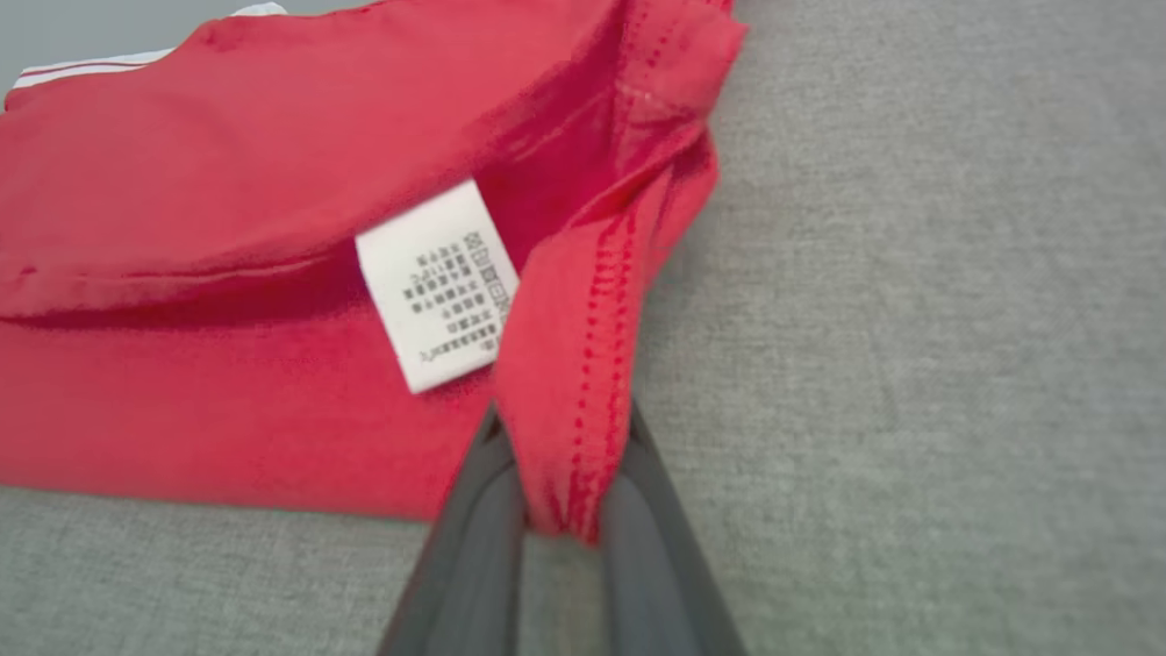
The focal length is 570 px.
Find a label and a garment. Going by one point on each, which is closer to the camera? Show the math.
Label: at (434, 256), depth: about 10.0 cm
Garment: at (138, 355), depth: about 13.6 cm
Comparison: 10.0 < 13.6
Closer to the camera: label
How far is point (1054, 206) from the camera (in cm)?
11.3
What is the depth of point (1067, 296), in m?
0.10
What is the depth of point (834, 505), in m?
0.09
